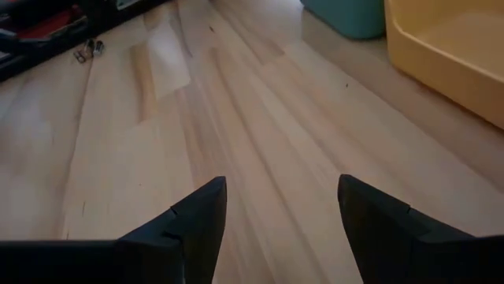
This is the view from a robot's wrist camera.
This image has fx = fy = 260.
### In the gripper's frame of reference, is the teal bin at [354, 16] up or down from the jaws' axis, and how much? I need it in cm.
Up: 7.9 cm.

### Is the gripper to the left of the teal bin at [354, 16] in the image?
Yes.

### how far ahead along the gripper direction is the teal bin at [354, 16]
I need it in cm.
Approximately 13.4 cm.

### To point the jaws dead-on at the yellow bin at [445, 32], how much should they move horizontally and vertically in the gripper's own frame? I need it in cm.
Right: 13.4 cm; up: 6.6 cm.

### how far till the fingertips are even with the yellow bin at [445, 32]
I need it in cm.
Approximately 11.5 cm.

